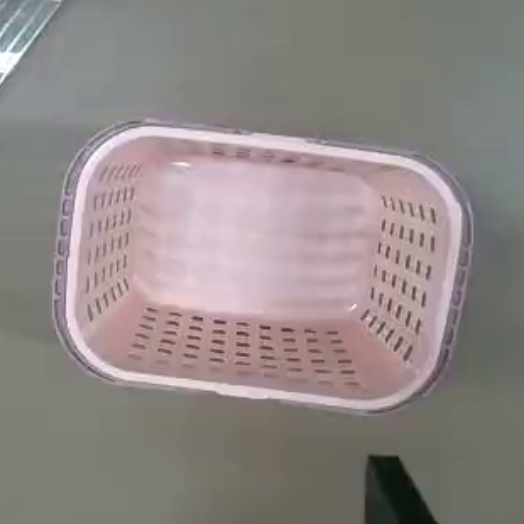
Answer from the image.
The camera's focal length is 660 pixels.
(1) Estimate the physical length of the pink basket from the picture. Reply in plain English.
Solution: around 302 mm
